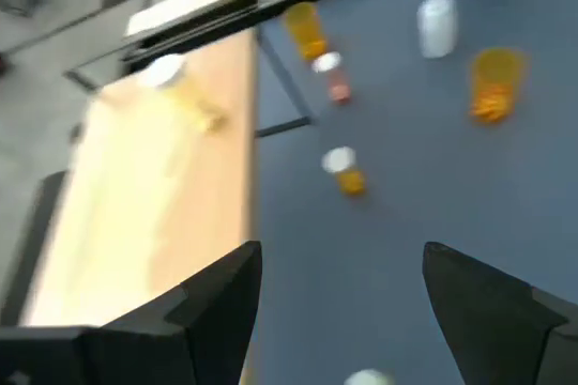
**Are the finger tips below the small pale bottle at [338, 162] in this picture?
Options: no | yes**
yes

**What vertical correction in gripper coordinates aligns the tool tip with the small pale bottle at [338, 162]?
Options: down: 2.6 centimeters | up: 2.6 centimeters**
down: 2.6 centimeters

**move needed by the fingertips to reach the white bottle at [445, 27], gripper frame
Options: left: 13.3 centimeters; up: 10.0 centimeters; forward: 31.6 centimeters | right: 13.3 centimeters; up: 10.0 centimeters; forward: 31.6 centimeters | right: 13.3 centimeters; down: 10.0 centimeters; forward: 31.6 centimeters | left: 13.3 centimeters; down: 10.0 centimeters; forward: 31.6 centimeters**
right: 13.3 centimeters; up: 10.0 centimeters; forward: 31.6 centimeters

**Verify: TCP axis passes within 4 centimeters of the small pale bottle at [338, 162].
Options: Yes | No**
Yes

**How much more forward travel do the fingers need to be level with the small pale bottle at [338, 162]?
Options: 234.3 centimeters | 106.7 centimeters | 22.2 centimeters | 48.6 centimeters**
22.2 centimeters

